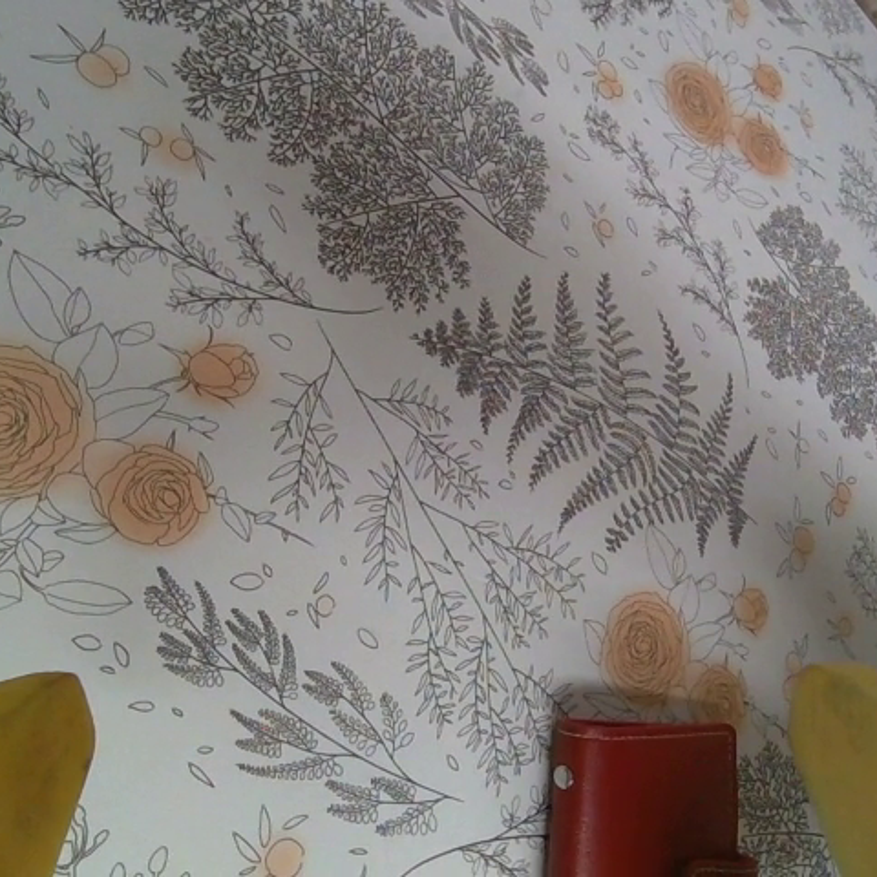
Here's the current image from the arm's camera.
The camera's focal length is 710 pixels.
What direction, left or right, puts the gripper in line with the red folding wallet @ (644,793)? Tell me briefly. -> For the red folding wallet @ (644,793), it's right.
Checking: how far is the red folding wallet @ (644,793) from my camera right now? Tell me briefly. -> It's 22.4 centimetres away.
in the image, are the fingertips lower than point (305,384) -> Yes.
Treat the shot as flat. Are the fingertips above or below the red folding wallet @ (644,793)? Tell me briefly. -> The fingertips appear above the red folding wallet @ (644,793) in the shot.
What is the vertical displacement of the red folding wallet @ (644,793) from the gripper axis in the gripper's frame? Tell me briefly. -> Jog 12.7 centimetres down.
